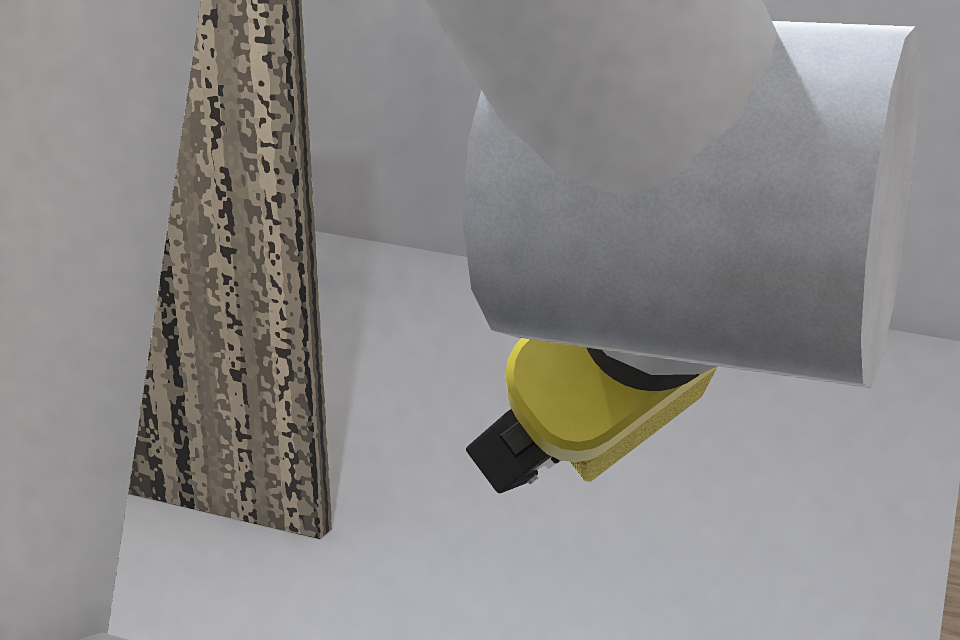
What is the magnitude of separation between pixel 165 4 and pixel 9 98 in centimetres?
2.9

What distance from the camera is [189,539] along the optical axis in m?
2.460

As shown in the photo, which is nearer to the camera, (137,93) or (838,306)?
(137,93)

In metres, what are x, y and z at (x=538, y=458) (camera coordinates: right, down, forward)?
(0.022, 0.052, 0.480)

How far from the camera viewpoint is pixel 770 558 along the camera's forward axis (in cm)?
236.9

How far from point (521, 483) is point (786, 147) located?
0.263 meters

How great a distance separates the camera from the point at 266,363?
7.771 ft

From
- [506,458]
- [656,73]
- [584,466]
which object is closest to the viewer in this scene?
[656,73]

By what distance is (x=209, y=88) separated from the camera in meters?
2.228

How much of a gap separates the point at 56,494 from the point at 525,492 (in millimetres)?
2469

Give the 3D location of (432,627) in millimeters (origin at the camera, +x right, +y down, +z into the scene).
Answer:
(-80, 518, 2172)

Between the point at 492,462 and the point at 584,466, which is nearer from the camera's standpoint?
the point at 492,462

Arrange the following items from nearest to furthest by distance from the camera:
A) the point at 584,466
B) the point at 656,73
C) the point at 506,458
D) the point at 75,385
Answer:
the point at 75,385 < the point at 656,73 < the point at 506,458 < the point at 584,466

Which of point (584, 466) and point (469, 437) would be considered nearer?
point (584, 466)

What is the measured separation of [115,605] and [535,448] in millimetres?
1937

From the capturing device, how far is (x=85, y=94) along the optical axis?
6.99 inches

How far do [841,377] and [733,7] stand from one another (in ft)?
0.278

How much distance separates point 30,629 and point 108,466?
2.5 cm

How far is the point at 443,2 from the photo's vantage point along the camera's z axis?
10.47 inches

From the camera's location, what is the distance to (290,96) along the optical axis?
7.097 ft

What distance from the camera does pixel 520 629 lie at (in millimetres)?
2163

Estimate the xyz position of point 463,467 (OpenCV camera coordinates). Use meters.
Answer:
(-0.035, 0.313, 2.733)

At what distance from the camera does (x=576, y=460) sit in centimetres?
46.5
